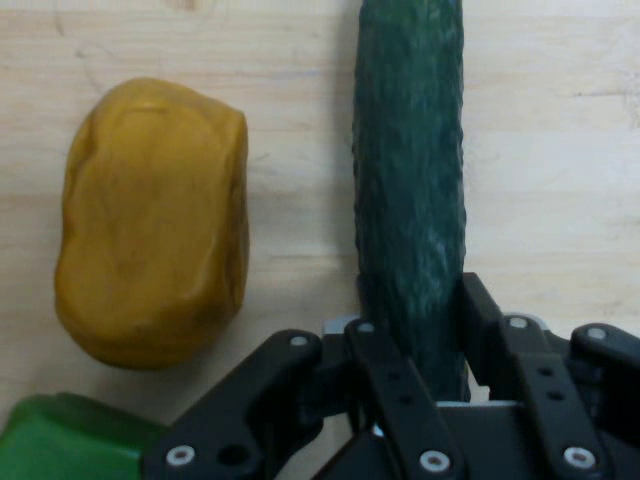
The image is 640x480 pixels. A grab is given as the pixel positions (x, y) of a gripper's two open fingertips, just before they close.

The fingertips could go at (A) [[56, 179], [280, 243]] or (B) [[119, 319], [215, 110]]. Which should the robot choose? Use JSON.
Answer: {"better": "A", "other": "finger_hits_object"}

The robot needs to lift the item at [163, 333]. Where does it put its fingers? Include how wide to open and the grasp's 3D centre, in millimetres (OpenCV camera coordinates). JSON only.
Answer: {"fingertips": [[56, 224], [276, 229]], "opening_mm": 74, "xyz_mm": [-52, -4, 208]}

